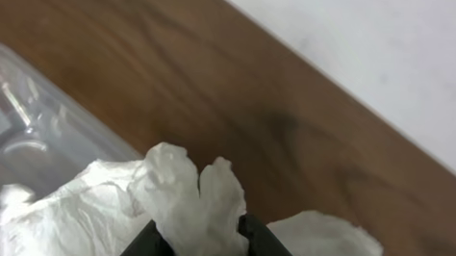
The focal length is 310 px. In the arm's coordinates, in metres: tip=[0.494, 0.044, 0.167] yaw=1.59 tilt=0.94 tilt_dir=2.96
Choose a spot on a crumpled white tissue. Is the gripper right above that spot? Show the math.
Crumpled white tissue: at (180, 206)
Going straight down, the gripper lands at: (199, 230)
Offset right in the picture ≈ -0.008 m
Offset up in the picture ≈ 0.004 m
Picture right, in the arm's axes = (cos(yaw), sin(yaw)) = (cos(1.59), sin(1.59)) = (-0.019, 1.000)
Picture up, in the arm's axes = (-sin(yaw), cos(yaw)) = (-1.000, -0.019)
Move = offset right * picture right + offset up * picture up = -0.008 * (-0.019, 1.000) + 0.004 * (-1.000, -0.019) = (-0.004, -0.008) m
Target = tip + move = (0.494, 0.044) + (-0.004, -0.008) = (0.490, 0.036) m
Length of the move = sqrt((-0.004)^2 + (-0.008)^2) = 0.009 m
Lined up (within 0.02 m)? 0.009 < 0.02, so yes
